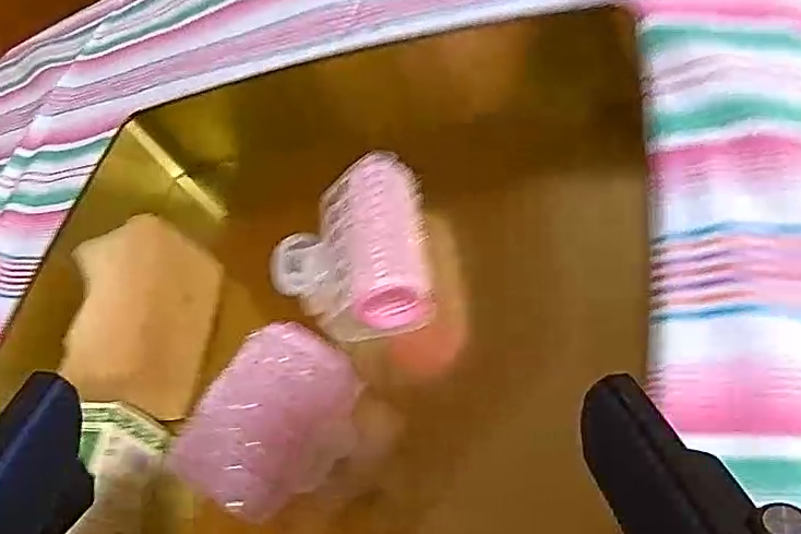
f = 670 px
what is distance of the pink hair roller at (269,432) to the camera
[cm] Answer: 20
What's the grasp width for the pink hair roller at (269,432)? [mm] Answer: 49
